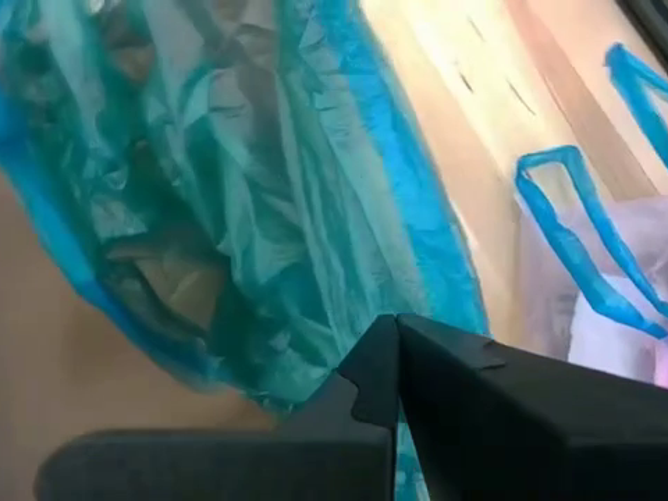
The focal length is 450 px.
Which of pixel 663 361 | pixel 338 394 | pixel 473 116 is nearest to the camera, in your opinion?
pixel 338 394

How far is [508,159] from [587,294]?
13.9cm

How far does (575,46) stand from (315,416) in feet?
1.287

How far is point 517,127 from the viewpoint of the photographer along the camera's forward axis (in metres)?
0.354

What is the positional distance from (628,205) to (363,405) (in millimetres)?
331

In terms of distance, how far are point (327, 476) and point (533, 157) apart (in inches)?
14.03

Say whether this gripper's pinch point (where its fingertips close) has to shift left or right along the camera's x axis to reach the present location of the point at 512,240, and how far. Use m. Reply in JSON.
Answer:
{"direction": "right", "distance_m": 0.125}

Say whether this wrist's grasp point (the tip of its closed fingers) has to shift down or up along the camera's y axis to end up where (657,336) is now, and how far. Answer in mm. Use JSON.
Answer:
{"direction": "down", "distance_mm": 30}

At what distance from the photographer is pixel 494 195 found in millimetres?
354

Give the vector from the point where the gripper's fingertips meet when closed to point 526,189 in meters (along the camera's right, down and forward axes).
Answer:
(0.128, -0.064, 0.218)

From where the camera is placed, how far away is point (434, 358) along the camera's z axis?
7.8 centimetres

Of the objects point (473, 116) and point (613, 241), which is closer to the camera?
point (613, 241)

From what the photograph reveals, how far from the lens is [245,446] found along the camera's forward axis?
0.119 feet

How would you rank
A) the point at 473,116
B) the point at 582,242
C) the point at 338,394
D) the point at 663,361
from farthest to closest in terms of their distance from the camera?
the point at 473,116
the point at 582,242
the point at 663,361
the point at 338,394

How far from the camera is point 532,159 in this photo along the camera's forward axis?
1.127 ft

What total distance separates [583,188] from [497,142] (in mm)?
77

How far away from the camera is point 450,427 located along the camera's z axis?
5.8 centimetres

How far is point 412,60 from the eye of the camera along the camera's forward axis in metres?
0.380

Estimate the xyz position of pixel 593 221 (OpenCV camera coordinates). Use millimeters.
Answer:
(177, -19, 299)

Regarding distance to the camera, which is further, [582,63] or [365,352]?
[582,63]

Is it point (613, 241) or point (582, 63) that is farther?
point (582, 63)

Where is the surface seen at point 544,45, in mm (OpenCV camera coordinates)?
(169, -165, 354)

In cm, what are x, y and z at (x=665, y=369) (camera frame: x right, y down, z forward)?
(18.6, 6.7, 24.2)

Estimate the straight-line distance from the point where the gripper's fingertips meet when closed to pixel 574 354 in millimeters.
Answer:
243

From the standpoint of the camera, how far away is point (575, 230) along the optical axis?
30.4 centimetres

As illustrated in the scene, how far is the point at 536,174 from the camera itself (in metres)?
0.342

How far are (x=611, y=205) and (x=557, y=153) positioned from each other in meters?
0.055
